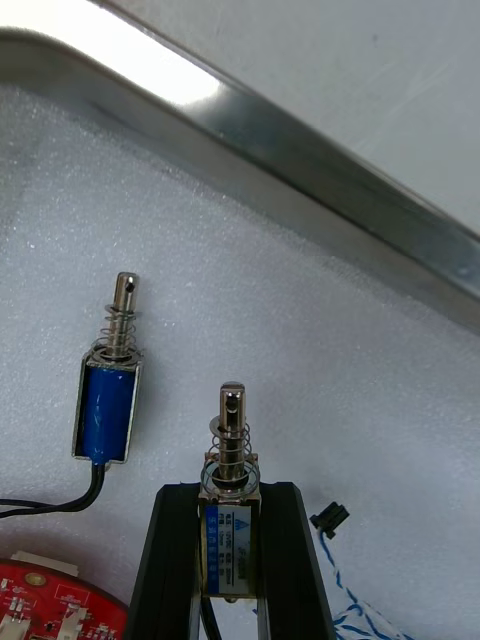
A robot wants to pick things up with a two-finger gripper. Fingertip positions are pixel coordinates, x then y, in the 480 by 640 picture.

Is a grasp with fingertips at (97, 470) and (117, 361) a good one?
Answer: No

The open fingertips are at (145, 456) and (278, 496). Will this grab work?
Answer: No

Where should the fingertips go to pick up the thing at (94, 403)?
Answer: [[40, 392], [174, 438]]

